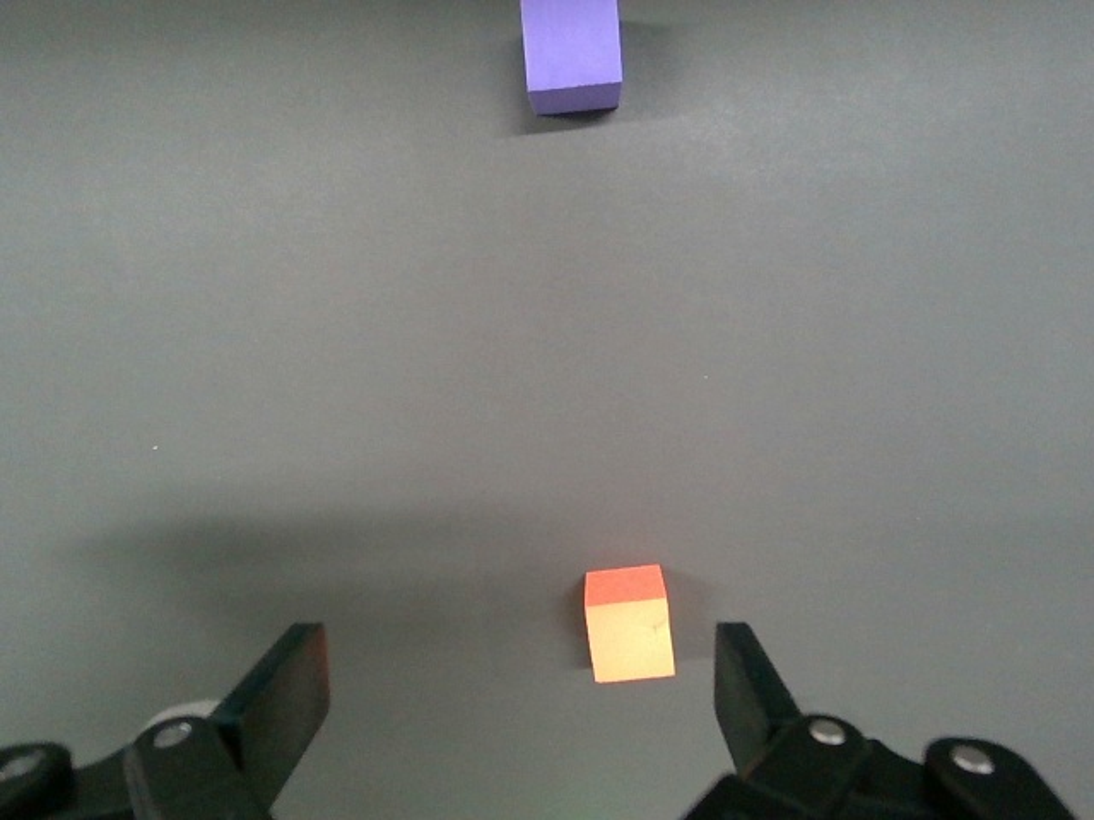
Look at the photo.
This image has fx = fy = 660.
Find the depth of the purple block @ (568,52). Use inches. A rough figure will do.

16 in

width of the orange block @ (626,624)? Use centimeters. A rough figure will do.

6 cm

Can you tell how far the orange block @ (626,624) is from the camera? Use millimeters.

485 mm

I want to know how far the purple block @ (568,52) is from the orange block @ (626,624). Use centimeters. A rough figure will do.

39 cm

